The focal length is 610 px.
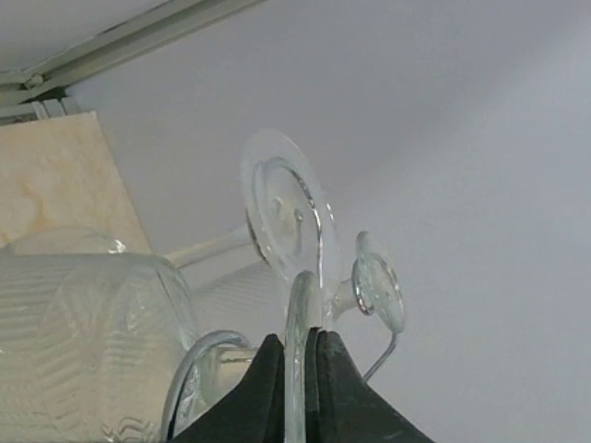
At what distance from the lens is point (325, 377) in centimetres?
10.9

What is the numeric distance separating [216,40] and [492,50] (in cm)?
27.8

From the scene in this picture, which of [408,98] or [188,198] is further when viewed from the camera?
[188,198]

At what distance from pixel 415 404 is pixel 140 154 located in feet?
1.414

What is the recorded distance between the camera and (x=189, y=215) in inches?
28.13

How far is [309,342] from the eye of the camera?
0.443 feet

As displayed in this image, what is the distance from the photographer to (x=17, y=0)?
1.529 ft

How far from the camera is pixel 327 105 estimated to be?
636mm

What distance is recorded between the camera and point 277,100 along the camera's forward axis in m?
0.650

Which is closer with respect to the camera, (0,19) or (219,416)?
(219,416)

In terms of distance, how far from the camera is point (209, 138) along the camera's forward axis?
0.682 meters

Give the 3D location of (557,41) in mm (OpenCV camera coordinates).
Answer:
(238, -162, 559)

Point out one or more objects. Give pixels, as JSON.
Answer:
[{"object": "rack wire", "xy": [375, 367]}, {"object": "wine glass", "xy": [301, 309]}]

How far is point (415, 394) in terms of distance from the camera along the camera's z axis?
695 mm

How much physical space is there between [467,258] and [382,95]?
0.190m

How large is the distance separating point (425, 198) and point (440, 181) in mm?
24

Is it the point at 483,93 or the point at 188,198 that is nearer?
the point at 483,93

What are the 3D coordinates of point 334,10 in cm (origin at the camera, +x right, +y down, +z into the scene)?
(3.9, -20.5, 60.9)
